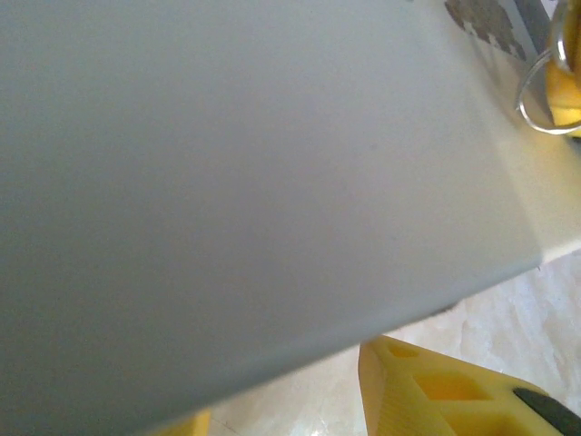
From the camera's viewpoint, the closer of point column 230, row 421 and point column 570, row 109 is point column 570, row 109.
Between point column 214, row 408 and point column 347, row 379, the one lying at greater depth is point column 347, row 379.
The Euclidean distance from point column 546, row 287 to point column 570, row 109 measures 9 inches.
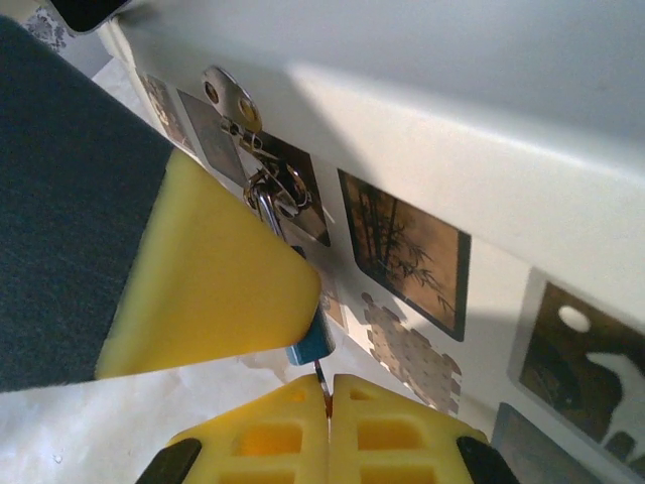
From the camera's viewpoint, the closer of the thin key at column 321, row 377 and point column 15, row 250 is point column 15, row 250.
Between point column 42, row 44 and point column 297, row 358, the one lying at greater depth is point column 297, row 358.
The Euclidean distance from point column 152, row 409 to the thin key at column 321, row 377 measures 6 inches.
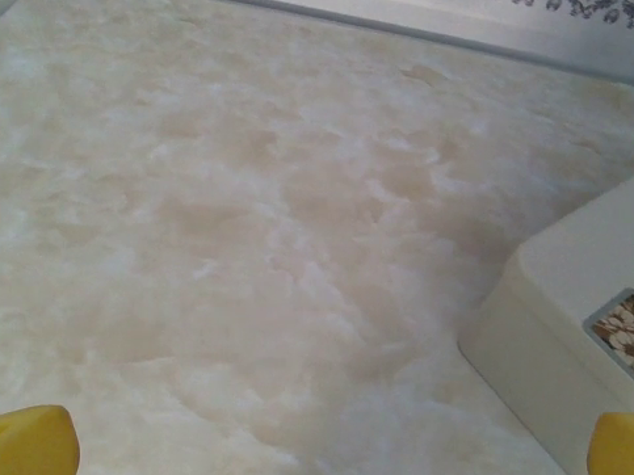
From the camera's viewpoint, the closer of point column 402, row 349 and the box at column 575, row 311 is the box at column 575, row 311.
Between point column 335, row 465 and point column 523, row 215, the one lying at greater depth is point column 523, row 215.
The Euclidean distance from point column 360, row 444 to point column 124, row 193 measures 8 inches.
